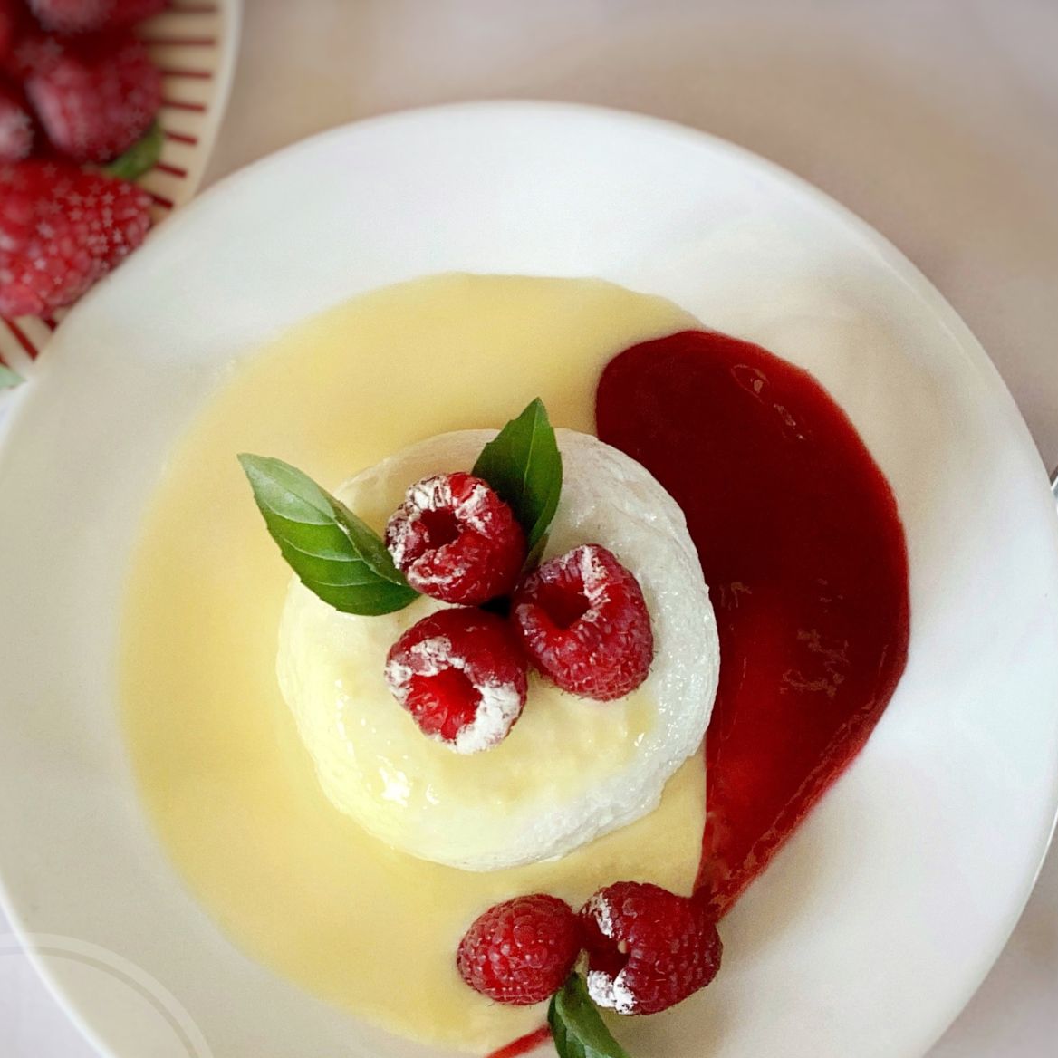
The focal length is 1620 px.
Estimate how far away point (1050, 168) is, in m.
0.32
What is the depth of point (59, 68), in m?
0.27
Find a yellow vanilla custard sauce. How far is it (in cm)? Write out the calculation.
Pixel: (235, 616)
Endpoints: (317, 993), (398, 285)
Apparent size = sqrt((398 - 317)**2 + (993 - 285)**2) = 713 px
Actual size ~ 13.9 cm
Depth = focal length * actual size / apparent size = 1620 * 13.9 / 713 = 31.6 cm
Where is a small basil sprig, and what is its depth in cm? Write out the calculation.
Pixel: (325, 541)
Endpoints: (243, 455), (394, 610)
Apparent size = sqrt((394 - 243)**2 + (610 - 455)**2) = 216 px
Actual size ~ 3.7 cm
Depth = focal length * actual size / apparent size = 1620 * 3.7 / 216 = 27.8 cm
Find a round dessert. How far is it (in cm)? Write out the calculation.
Pixel: (553, 729)
Endpoints: (331, 799), (697, 555)
Apparent size = sqrt((697 - 331)**2 + (799 - 555)**2) = 440 px
Actual size ~ 8.1 cm
Depth = focal length * actual size / apparent size = 1620 * 8.1 / 440 = 29.8 cm
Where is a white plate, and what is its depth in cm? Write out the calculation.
Pixel: (822, 896)
Endpoints: (136, 261), (927, 1043)
Apparent size = sqrt((927 - 136)**2 + (1043 - 261)**2) = 1112 px
Actual size ~ 20.8 cm
Depth = focal length * actual size / apparent size = 1620 * 20.8 / 1112 = 30.3 cm
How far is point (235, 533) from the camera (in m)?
0.32
